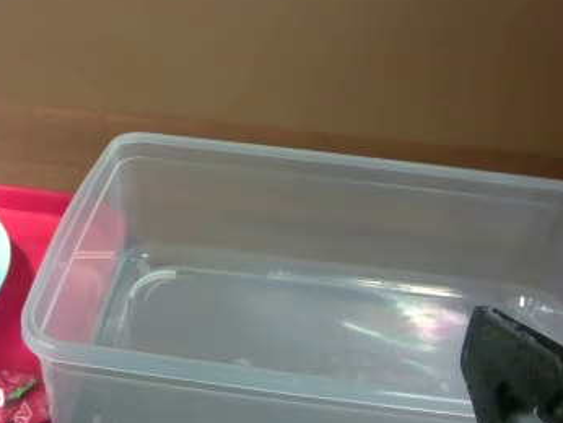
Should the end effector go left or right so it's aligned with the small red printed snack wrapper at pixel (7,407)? left
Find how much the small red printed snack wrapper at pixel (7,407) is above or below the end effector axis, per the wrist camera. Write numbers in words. sixteen centimetres down
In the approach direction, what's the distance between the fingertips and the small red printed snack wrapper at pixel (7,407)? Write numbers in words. eleven centimetres
